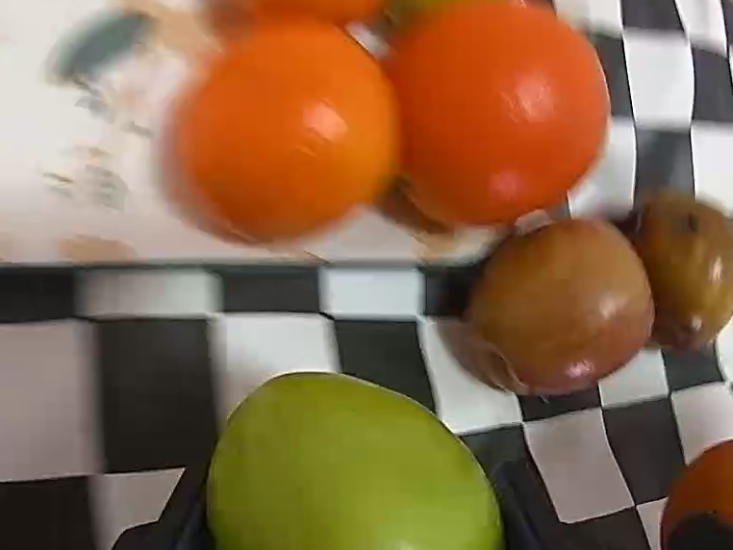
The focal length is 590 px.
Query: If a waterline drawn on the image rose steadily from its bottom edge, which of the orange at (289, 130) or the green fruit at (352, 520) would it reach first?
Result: the green fruit
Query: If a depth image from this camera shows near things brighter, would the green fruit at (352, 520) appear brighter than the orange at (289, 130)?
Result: yes
